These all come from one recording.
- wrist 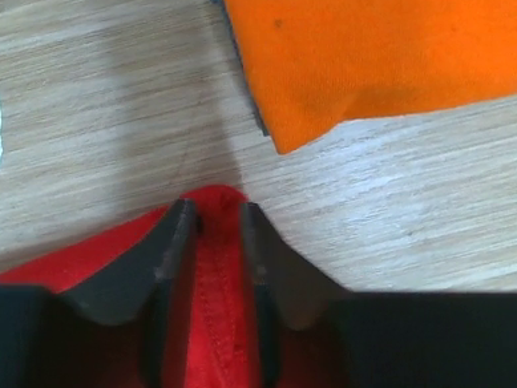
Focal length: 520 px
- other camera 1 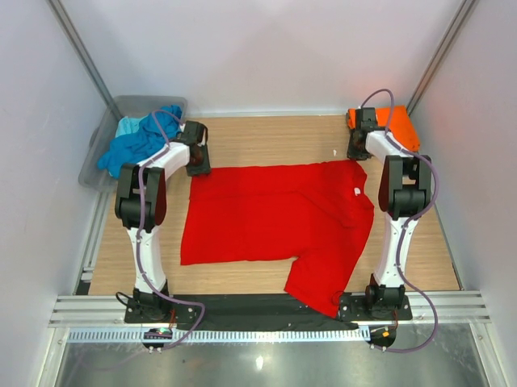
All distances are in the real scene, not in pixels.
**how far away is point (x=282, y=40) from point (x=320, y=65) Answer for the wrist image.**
Looks like 1.1 centimetres.

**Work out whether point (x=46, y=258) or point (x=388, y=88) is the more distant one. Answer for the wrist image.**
Point (x=46, y=258) is farther.

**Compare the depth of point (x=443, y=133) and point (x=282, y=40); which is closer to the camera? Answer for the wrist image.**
That would be point (x=282, y=40).

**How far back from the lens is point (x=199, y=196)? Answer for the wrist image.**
Estimated at 15.8 centimetres.

